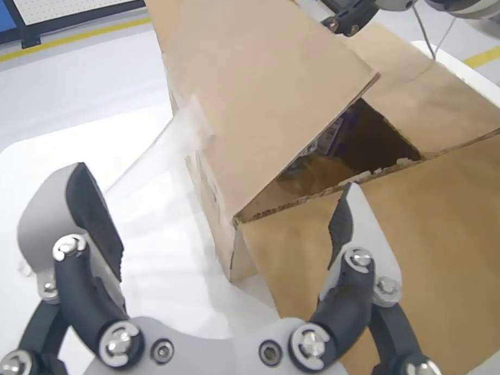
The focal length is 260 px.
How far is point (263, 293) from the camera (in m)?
0.294
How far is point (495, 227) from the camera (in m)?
0.159
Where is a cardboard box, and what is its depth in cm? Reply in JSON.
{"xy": [458, 185], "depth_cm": 18.2}
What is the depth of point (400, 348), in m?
0.067
